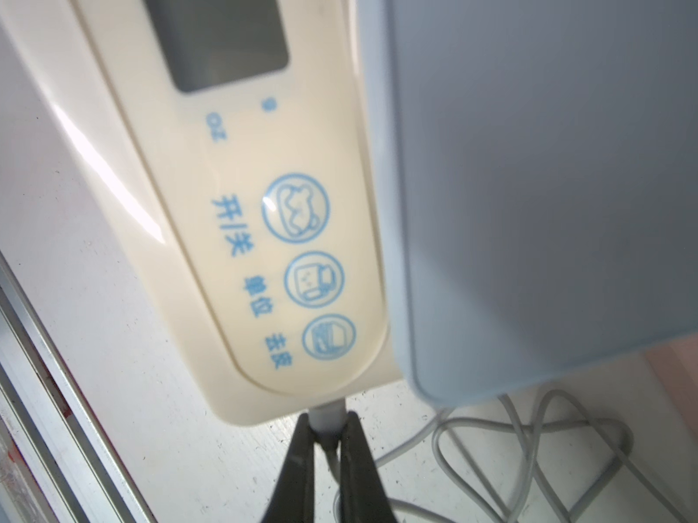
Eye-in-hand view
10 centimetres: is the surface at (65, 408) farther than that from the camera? yes
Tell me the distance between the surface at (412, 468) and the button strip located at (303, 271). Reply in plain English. Measured in 3D, the distance from the surface at (412, 468) to the button strip located at (303, 271) is 21.6 centimetres.
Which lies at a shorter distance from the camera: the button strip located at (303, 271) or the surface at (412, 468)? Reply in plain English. Between the surface at (412, 468) and the button strip located at (303, 271), the nearer to the camera turns out to be the button strip located at (303, 271).
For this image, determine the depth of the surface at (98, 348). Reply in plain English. The z-distance from the camera to the surface at (98, 348) is 21.4 centimetres.
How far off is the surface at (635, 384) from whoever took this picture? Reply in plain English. The distance from the camera to the surface at (635, 384) comes out to 22.6 centimetres.
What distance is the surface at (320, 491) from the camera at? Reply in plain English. As far as I can tell, the surface at (320, 491) is 21.4 centimetres from the camera.
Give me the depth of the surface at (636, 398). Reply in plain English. The picture puts the surface at (636, 398) at a depth of 22.6 centimetres.
